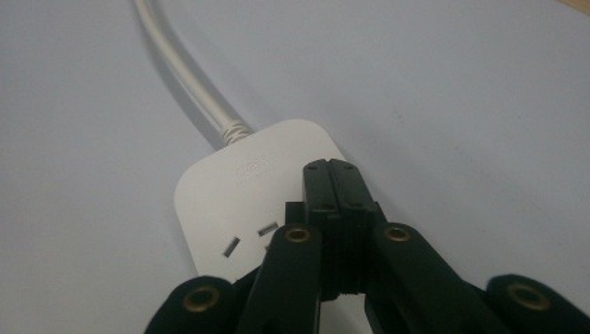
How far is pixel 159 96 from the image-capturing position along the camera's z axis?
7.08 inches

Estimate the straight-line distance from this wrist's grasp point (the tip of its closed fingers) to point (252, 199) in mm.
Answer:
25

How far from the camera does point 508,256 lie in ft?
0.422

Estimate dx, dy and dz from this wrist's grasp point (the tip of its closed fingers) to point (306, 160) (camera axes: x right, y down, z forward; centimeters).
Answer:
(-0.4, -0.9, 0.7)

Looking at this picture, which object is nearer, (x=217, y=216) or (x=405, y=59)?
(x=217, y=216)

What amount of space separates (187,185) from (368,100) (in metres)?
0.107

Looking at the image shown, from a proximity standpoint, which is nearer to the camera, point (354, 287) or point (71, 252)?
point (354, 287)

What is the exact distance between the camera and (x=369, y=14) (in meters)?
0.198

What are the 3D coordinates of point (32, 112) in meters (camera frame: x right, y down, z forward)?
(-0.158, -0.033, 0.182)

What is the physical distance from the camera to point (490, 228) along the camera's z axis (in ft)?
0.439

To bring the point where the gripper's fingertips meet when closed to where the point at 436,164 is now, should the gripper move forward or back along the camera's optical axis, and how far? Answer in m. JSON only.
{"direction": "forward", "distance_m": 0.036}

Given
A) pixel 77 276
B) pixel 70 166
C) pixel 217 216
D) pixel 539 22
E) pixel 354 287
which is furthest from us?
pixel 539 22

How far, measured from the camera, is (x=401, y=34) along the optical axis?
0.619 feet

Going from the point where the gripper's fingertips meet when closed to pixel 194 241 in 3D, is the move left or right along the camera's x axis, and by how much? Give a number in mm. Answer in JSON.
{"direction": "left", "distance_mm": 45}

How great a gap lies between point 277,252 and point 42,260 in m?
0.142

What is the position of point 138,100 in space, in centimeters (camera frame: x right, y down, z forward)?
(-9.3, -3.9, 18.0)

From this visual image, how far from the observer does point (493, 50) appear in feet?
0.584

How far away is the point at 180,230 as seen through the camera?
144mm

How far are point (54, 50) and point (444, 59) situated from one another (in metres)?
0.253

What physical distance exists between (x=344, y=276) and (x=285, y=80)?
0.132m

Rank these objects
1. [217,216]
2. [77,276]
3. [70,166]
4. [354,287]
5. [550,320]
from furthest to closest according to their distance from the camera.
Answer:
1. [70,166]
2. [77,276]
3. [217,216]
4. [354,287]
5. [550,320]

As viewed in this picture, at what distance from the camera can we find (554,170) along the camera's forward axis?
14.4 cm

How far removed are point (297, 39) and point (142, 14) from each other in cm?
10.7

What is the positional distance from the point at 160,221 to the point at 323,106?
10.3cm

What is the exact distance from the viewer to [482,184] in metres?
0.143

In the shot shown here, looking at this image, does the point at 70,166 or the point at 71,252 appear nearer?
the point at 71,252

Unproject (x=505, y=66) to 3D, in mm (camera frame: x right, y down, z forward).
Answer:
(122, -58, 173)
